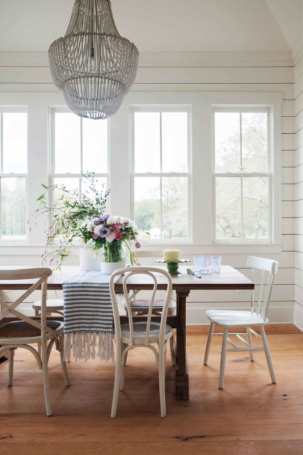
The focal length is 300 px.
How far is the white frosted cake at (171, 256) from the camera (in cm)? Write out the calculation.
Opposite edges: (163, 255), (180, 255)
True size ≈ 12.8 cm
Size in pixels = 180 − 163 = 17 px
Depth = focal length × true size / size in pixels = 300 × 12.8 / 17 = 225.9 cm
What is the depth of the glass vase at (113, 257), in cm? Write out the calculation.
Opposite edges: (112, 241), (112, 273)
True size ≈ 23.2 cm
Size in pixels = 273 − 241 = 32 px
Depth = focal length × true size / size in pixels = 300 × 23.2 / 32 = 217.5 cm
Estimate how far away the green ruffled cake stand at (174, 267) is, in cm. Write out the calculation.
Opposite edges: (154, 261), (190, 261)
True size ≈ 26.4 cm
Size in pixels = 190 − 154 = 36 px
Depth = focal length × true size / size in pixels = 300 × 26.4 / 36 = 220.0 cm
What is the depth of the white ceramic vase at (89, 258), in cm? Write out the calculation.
Opposite edges: (90, 245), (90, 270)
True size ≈ 19.6 cm
Size in pixels = 270 − 245 = 25 px
Depth = focal length × true size / size in pixels = 300 × 19.6 / 25 = 235.2 cm
